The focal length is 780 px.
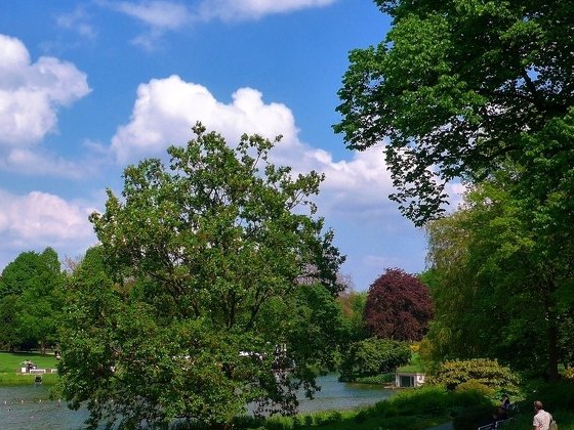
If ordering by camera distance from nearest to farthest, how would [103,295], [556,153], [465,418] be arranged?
[556,153]
[465,418]
[103,295]

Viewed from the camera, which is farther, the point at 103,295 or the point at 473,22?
the point at 103,295

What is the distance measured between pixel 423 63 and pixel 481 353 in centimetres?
2992

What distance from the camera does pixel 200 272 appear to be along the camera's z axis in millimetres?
37822

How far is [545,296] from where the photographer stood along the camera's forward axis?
127 ft

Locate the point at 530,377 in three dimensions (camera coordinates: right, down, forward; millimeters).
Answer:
(13760, 9227, 44966)

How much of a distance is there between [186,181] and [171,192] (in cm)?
102

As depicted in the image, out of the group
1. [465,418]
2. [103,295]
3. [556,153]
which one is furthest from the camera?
[103,295]

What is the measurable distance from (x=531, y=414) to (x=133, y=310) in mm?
17603

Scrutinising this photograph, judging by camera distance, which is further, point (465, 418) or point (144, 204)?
point (144, 204)

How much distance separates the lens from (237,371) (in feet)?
122

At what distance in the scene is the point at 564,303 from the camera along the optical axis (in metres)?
29.4

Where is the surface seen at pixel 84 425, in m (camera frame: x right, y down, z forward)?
(-13.48, 14.02, 51.27)

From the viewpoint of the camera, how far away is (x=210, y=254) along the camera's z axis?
37429 mm

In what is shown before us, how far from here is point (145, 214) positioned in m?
37.3

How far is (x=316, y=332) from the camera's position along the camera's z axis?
4051 centimetres

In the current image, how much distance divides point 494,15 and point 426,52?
2107 mm

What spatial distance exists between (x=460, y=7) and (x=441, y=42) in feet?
3.42

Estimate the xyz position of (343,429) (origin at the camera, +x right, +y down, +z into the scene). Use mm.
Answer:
(2530, 9639, 35112)

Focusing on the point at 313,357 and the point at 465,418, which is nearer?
the point at 465,418

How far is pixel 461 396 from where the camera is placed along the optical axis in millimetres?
41289

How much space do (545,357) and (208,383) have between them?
2149cm

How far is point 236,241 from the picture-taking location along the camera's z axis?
126 feet
